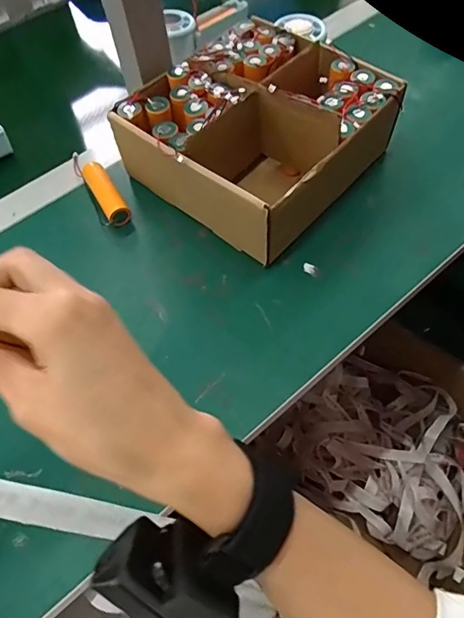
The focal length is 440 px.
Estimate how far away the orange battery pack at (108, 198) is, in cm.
42.9
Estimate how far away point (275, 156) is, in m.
0.37
